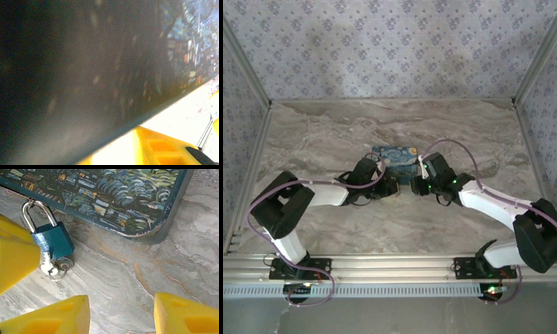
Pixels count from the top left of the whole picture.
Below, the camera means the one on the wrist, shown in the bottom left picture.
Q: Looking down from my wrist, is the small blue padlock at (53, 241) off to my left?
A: Yes.
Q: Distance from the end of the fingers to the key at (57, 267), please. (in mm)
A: Approximately 98 mm.
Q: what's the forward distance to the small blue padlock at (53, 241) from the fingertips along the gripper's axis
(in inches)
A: About 2.8 in along the axis.
